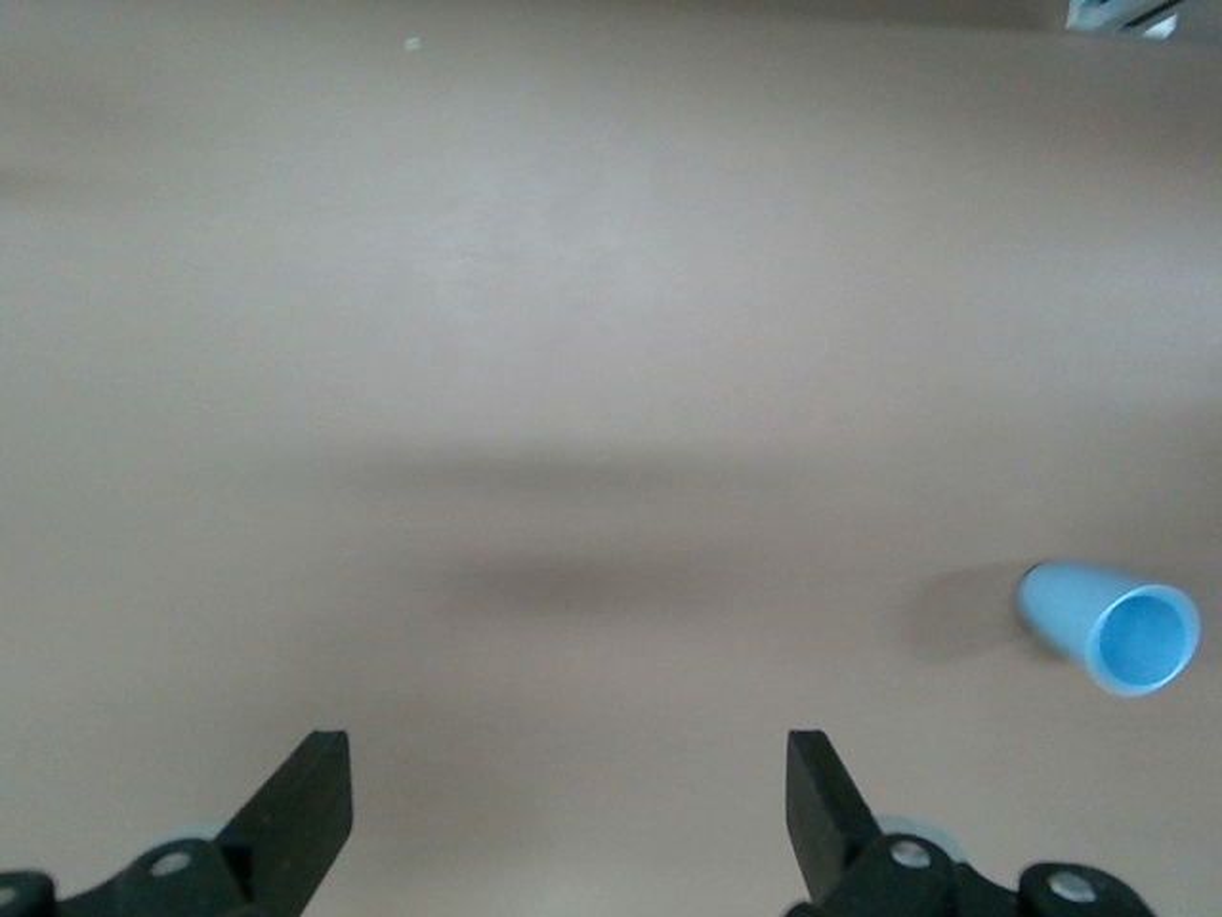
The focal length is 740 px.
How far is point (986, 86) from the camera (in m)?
0.54
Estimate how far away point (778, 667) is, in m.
0.61
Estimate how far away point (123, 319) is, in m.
0.51
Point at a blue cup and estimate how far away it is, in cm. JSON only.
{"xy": [1131, 629], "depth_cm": 57.5}
